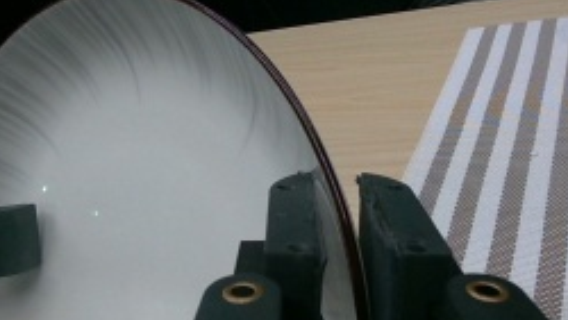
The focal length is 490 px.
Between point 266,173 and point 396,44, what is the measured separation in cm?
38.1

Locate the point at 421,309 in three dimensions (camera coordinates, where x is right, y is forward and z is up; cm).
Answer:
(2.1, 7.4, -2.3)

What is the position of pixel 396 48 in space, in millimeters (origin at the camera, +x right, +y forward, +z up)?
(104, 457, 102)

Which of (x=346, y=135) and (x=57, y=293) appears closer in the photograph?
(x=57, y=293)

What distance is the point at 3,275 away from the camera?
16.3cm

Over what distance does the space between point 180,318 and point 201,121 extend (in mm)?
56

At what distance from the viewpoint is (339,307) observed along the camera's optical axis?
0.090m

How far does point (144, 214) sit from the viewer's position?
0.157 m

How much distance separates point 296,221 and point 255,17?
1.678 metres

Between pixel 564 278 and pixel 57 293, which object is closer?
pixel 57 293

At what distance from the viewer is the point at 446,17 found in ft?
1.565

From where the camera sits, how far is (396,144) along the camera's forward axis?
0.341 metres

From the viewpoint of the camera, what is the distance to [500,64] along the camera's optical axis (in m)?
0.374

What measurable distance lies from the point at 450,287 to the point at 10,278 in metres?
0.164

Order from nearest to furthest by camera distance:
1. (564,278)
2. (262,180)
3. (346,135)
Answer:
(262,180) < (564,278) < (346,135)

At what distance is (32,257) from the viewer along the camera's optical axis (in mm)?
170

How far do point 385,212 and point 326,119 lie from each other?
313 millimetres

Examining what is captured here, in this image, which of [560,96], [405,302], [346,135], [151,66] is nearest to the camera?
[405,302]

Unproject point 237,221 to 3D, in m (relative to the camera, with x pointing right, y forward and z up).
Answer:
(-0.012, 0.128, -0.016)

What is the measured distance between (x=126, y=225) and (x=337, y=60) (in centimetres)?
35.4

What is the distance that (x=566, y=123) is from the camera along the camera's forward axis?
0.296m

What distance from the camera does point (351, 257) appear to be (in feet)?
0.273

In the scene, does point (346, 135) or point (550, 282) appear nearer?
point (550, 282)
